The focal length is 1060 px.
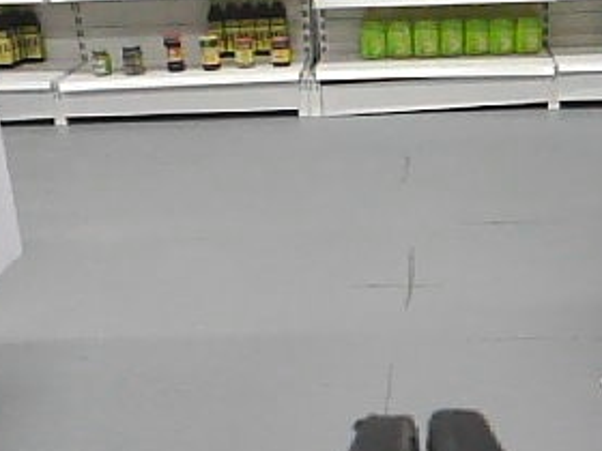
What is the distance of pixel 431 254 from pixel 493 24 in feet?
5.321

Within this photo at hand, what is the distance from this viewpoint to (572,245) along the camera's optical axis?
2679 mm

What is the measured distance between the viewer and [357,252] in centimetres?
274.7

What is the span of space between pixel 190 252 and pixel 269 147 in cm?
95.7

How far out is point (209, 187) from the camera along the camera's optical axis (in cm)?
333.7

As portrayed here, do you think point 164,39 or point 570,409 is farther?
point 164,39

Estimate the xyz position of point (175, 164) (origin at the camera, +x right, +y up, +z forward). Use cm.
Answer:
(-41.6, 20.3, 360.3)

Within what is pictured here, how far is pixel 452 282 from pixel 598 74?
1.661 metres

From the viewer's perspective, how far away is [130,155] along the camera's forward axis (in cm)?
371.9

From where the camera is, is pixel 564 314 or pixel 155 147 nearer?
pixel 564 314

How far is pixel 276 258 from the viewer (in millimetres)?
2759

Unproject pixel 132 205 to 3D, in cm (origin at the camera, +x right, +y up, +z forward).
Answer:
(-49.9, 6.0, 323.9)

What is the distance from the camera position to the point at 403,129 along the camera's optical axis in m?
3.796

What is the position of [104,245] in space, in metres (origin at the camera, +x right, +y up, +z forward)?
(-0.525, -0.056, 2.934)

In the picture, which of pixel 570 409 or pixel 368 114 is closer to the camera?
pixel 570 409

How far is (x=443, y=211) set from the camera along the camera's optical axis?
9.787 ft

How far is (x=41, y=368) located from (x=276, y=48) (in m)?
2.127

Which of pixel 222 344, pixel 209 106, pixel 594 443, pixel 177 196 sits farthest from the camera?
pixel 209 106

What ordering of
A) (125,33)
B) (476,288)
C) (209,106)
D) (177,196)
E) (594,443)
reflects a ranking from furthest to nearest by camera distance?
(125,33), (209,106), (177,196), (476,288), (594,443)

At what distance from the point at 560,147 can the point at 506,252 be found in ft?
3.075

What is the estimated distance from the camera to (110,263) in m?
2.815

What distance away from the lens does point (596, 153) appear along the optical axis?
11.083ft

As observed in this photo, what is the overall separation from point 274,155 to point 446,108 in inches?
29.98
